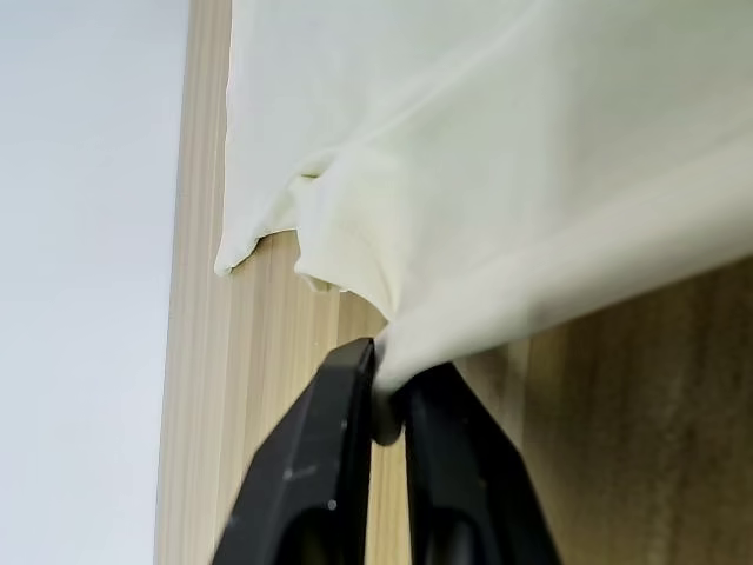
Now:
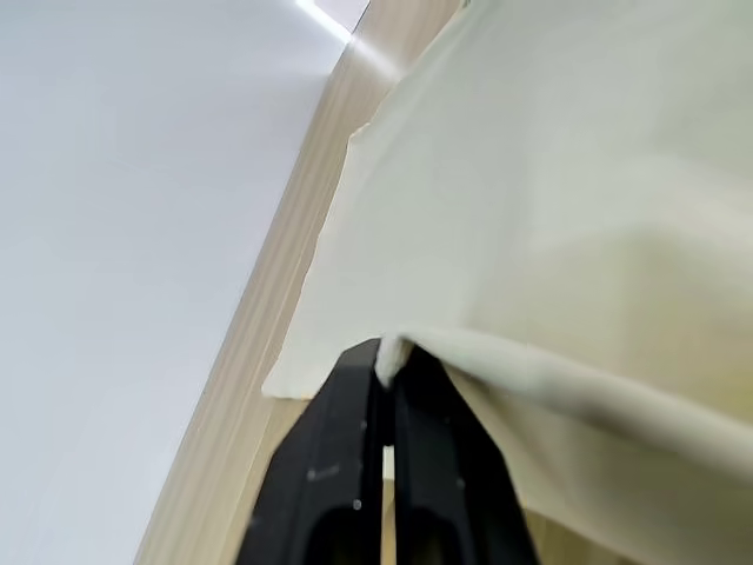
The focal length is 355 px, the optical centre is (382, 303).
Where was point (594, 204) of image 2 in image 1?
out of view
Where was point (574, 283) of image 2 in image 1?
out of view
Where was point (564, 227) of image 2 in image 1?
out of view
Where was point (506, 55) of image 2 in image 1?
out of view
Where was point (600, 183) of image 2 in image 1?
out of view
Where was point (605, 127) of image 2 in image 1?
out of view
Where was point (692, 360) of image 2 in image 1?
out of view
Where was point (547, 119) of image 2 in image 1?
out of view
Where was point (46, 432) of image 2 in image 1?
out of view
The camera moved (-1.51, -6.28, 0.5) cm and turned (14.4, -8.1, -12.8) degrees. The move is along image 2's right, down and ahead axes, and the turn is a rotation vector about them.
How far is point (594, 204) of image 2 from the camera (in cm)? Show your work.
In image 1: out of view, so can't triangulate
Estimated depth ~ 13.6 cm
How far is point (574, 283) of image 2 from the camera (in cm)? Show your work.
In image 1: out of view, so can't triangulate
Estimated depth ~ 12.8 cm
